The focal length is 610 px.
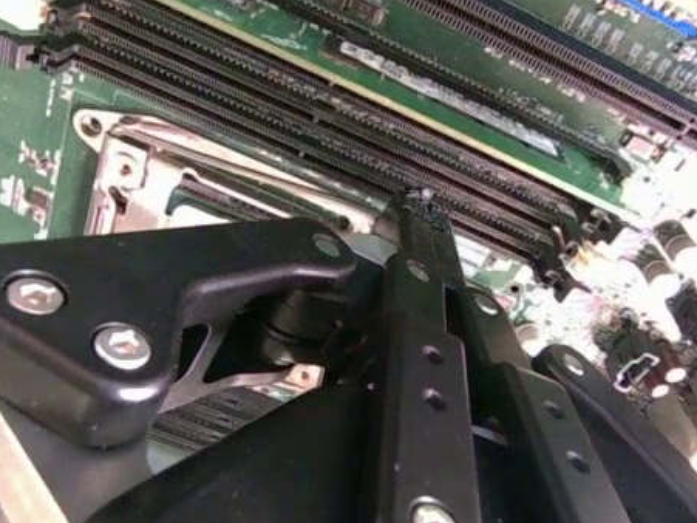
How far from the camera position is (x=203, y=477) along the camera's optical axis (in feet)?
0.216

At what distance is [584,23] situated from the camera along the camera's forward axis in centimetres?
13.9

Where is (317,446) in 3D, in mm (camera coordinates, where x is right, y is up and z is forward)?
(-4, -23, 76)

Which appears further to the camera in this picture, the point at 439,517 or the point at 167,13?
the point at 167,13

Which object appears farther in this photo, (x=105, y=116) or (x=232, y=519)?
(x=105, y=116)

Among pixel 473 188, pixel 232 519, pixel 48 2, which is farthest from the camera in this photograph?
pixel 473 188

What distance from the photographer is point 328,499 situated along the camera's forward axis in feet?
0.228

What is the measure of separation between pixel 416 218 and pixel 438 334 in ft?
0.188

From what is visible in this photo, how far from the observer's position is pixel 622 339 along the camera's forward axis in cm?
18.4

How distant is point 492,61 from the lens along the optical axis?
145mm

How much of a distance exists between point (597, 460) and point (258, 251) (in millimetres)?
62

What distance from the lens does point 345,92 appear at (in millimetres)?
146

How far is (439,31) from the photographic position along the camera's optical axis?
143 mm

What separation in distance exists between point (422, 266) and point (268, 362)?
0.125ft

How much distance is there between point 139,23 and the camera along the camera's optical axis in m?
0.145

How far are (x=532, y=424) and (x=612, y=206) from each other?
60 millimetres

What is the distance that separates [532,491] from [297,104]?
105mm

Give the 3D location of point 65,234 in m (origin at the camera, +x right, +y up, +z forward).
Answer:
(-0.084, 0.008, 0.183)

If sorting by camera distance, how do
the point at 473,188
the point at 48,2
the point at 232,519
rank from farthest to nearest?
the point at 473,188, the point at 48,2, the point at 232,519

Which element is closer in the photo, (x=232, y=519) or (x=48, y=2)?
(x=232, y=519)

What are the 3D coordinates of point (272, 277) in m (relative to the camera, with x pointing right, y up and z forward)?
(-0.013, -0.003, 0.102)

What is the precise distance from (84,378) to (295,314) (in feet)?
0.159

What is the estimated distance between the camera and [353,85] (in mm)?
118
